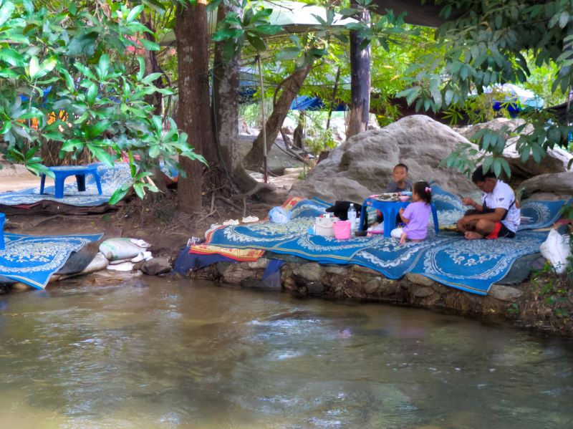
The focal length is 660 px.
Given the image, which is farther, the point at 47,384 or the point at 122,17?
the point at 47,384

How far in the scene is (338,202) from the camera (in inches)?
305

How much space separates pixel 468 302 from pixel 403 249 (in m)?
0.86

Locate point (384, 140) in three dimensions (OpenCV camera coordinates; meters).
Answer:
(1.52, -1.14, 10.24)

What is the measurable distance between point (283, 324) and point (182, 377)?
1458mm

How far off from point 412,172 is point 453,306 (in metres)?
3.88

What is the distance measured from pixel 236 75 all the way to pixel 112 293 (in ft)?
13.0

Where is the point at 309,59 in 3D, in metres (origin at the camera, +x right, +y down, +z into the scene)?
(0.17, -1.12, 4.74)

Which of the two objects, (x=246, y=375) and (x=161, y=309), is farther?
(x=161, y=309)

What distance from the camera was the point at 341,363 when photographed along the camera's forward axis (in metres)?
5.04

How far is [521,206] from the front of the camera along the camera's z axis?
307 inches

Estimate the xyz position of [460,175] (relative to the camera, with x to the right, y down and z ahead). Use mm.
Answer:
(2590, -587, 9844)

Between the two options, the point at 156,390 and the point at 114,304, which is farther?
the point at 114,304

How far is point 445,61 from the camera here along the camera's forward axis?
500 centimetres

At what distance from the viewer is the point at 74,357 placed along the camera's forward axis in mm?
5223

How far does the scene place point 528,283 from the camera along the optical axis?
5926 millimetres

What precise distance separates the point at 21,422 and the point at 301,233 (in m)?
4.08

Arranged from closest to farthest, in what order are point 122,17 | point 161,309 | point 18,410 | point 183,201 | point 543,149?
point 122,17
point 18,410
point 543,149
point 161,309
point 183,201

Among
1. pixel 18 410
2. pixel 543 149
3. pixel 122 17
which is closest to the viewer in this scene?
pixel 122 17

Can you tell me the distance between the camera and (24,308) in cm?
662

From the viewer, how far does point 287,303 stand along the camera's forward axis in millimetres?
6715

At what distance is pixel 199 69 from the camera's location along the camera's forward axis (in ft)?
29.2

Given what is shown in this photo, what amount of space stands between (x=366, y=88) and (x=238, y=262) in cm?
537
